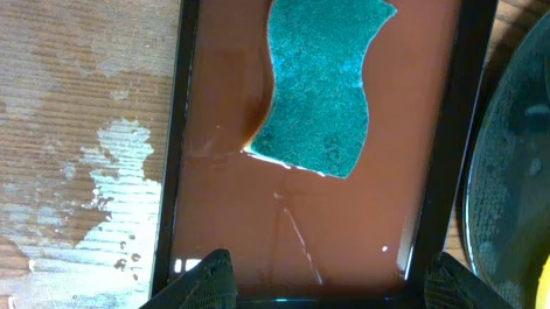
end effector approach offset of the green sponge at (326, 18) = 0.162 meters
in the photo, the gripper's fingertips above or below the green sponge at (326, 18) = below
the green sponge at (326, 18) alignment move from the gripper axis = 0.002 meters left, 0.037 meters up
